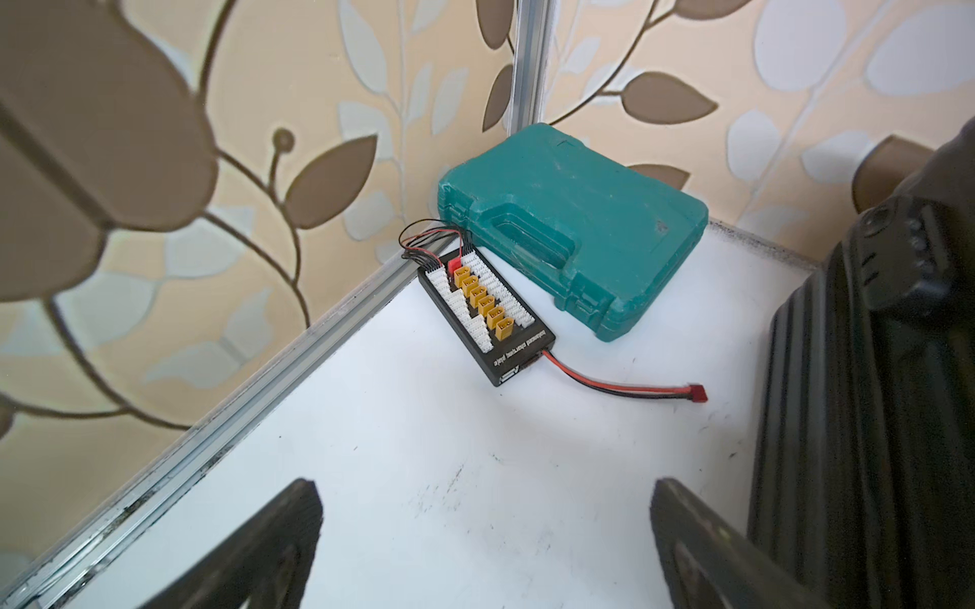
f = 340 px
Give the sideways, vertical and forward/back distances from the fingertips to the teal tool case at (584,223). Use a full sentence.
The displacement from the fingertips to the teal tool case at (584,223) in the end-effector frame is 9.7 cm right, 0.2 cm up and 26.8 cm forward.
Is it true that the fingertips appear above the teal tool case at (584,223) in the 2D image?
No.
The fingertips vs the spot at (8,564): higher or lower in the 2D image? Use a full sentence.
The fingertips are higher in the 2D image.
